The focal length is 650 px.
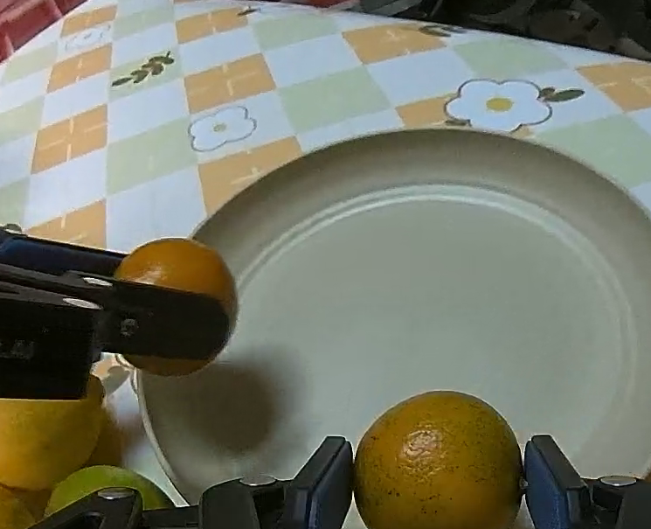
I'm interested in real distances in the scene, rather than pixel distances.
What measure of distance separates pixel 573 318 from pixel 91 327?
0.555ft

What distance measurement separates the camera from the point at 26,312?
0.369ft

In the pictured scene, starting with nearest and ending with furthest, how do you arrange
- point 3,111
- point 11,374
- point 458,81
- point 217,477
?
point 11,374
point 217,477
point 458,81
point 3,111

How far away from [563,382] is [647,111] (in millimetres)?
184

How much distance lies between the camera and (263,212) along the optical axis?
281 millimetres

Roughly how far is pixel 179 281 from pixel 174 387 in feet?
0.180

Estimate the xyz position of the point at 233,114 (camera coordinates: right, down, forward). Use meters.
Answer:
(-0.056, -0.088, 0.378)

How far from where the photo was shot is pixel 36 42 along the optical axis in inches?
21.77

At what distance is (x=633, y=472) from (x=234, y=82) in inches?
13.10

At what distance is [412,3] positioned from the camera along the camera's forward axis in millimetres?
1490

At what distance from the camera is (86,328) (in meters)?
0.124

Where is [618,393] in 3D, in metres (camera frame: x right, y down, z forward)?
(0.096, 0.042, 0.197)

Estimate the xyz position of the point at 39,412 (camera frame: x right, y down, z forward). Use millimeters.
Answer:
(-98, 47, 201)

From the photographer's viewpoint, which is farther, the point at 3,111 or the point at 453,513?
the point at 3,111

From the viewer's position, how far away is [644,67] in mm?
344

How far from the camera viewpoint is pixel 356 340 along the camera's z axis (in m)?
0.241

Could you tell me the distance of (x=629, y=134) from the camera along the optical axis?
0.989 ft

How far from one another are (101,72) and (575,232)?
0.374 meters

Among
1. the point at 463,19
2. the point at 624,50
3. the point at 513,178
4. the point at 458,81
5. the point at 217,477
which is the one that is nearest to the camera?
the point at 217,477

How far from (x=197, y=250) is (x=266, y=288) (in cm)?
6.7

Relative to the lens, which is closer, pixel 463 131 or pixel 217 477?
pixel 217 477

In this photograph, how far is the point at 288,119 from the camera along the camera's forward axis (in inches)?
14.28

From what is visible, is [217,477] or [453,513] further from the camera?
[217,477]
